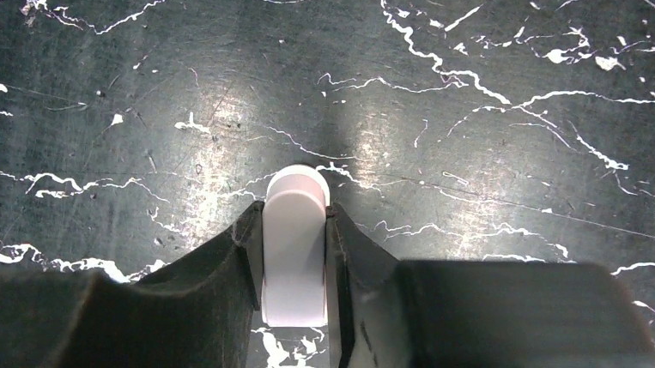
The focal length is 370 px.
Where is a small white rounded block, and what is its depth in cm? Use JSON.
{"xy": [297, 192], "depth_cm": 12.6}
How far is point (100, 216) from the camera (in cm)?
17.3
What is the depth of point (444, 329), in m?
0.031
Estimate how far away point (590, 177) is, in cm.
16.7
